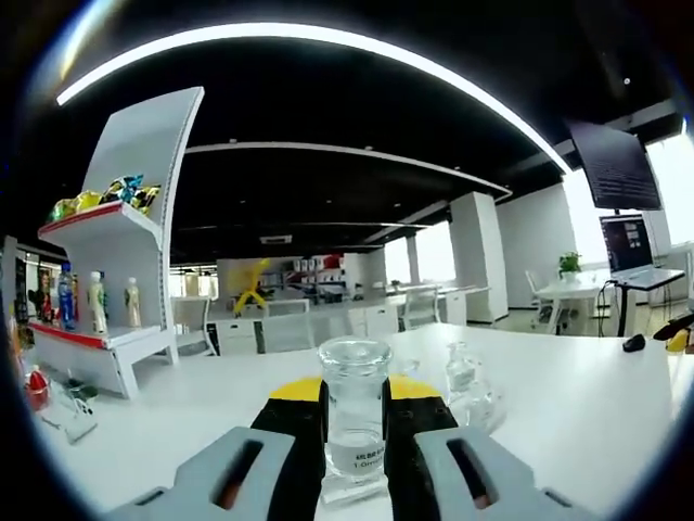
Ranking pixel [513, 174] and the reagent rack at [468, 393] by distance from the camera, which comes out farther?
pixel [513, 174]
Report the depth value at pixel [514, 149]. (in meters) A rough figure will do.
2.65
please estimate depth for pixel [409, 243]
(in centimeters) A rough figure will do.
558
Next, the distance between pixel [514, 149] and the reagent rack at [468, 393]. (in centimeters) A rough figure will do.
393
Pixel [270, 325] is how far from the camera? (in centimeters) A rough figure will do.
99
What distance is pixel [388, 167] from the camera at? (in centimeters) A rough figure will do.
336
